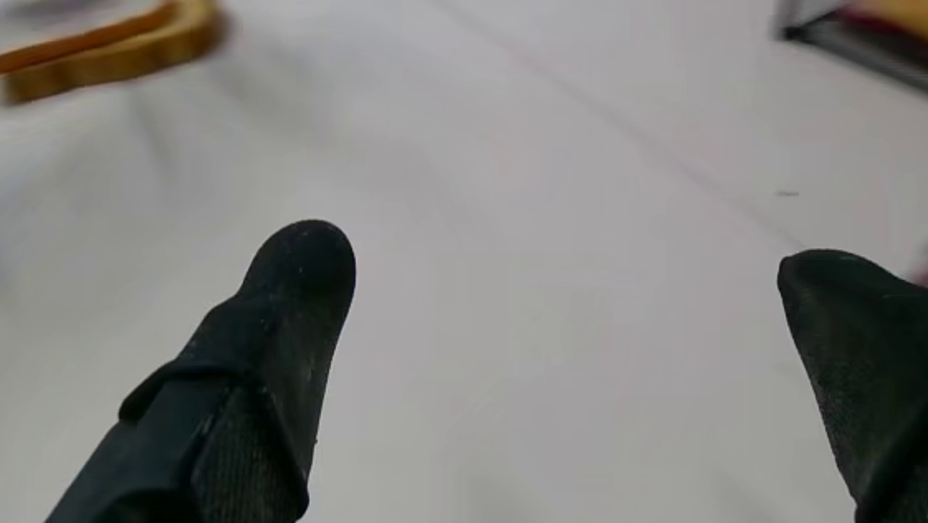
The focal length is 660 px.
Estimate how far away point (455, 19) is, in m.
0.488
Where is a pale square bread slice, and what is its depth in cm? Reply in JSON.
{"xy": [70, 2], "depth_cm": 47.9}
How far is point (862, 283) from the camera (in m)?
0.085
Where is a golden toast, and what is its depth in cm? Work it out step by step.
Position in the image: (138, 37)
Edge pixels: (39, 99), (220, 5)
Apparent size = √((220 - 39)² + (99 - 5)²) = 204 px
Physical size ≈ 13.6 cm
Distance = focal length · physical size / apparent size = 660 · 13.6 / 204 = 44.0 cm
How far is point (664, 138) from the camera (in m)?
0.370
